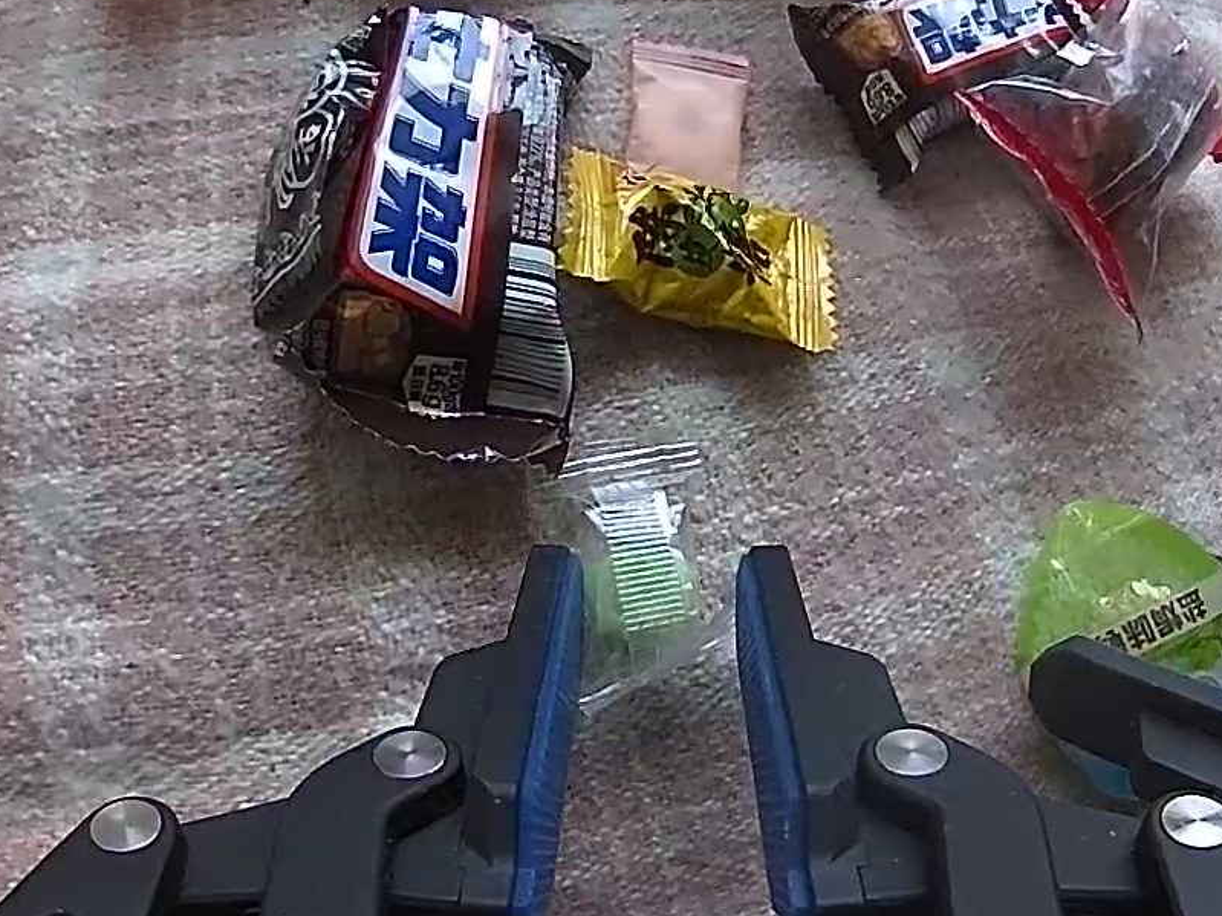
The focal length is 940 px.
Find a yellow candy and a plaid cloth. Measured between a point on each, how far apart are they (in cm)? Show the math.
Yellow candy: at (690, 251), depth ≈ 14.2 cm
Plaid cloth: at (28, 548), depth ≈ 10.9 cm
Difference in the image plane ≈ 10.3 cm
Depth difference = 14.2 − 10.9 = 3.3 cm
Distance = √(difference in the image plane² + depth difference²) = √(10.3² + 3.3²) = 10.8 cm
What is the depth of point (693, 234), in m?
0.142
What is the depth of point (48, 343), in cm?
11.9
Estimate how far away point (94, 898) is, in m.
0.055
